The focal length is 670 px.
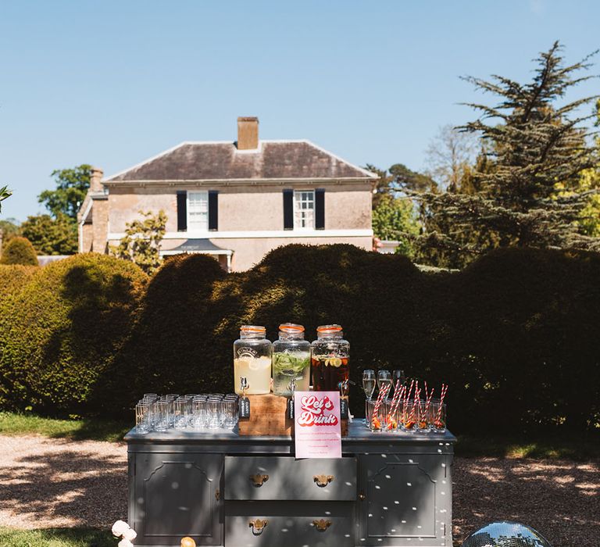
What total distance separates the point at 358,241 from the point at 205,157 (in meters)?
7.81

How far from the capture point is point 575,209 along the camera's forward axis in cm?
2036

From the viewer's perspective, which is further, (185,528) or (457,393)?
(457,393)

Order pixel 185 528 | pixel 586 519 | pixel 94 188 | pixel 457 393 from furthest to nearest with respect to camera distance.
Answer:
pixel 94 188
pixel 457 393
pixel 586 519
pixel 185 528

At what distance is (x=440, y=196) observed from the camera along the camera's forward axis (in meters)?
20.7

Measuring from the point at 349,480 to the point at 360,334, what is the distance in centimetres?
484

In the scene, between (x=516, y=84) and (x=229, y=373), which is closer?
(x=229, y=373)

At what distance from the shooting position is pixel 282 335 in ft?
14.6

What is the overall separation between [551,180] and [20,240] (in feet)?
87.6

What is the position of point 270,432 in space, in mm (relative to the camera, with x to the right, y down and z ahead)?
(-191, 1036, 4344)

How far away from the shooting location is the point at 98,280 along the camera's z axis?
996 centimetres

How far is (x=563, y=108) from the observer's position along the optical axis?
21281 millimetres

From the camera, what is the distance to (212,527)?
4316mm

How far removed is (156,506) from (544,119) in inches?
792

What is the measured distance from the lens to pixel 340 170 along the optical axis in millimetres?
28953

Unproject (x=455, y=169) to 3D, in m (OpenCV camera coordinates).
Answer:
(6.81, -4.52, 29.12)

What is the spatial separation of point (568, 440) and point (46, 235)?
49.9 meters

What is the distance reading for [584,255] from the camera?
8812 mm

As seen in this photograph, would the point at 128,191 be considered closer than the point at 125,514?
No

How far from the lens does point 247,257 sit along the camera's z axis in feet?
95.7

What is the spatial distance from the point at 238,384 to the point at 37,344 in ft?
21.9

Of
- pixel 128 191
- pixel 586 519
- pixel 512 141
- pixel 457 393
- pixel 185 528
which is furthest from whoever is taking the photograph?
pixel 128 191

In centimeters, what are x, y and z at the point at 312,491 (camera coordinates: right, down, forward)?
(8, 138, 423)
